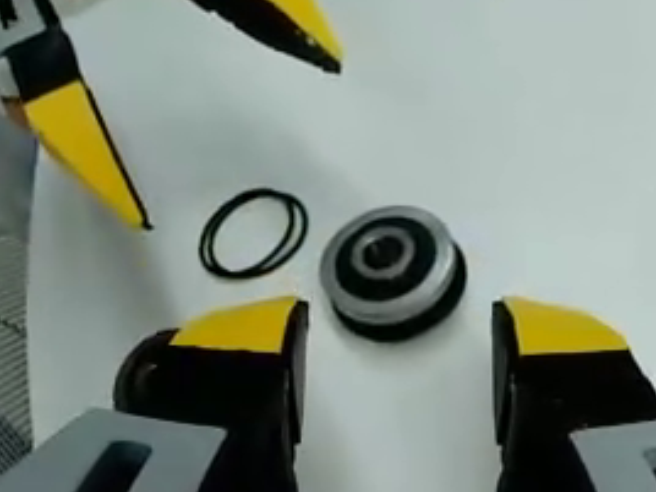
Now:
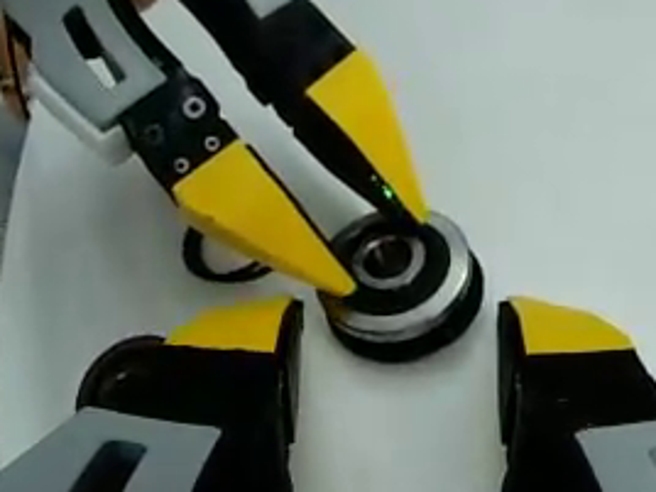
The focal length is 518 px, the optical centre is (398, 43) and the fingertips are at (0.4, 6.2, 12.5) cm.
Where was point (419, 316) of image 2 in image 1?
[411, 300]
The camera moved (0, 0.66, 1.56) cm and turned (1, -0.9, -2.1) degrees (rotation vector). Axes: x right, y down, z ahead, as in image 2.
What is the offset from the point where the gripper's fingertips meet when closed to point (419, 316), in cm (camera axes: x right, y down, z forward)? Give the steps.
In image 1: (411, 300)
Lens distortion: too large to triangulate
Depth by eye ≈ 11.3 cm
Right of the camera ≈ 0.5 cm
Down from the camera ≈ 6.6 cm
From the fingertips = (right, down, depth) − fingertips = (0.5, 6.6, 11.3) − (0.4, 6.2, 12.5) = (0.1, 0.4, -1.2) cm
Between the fingers? yes
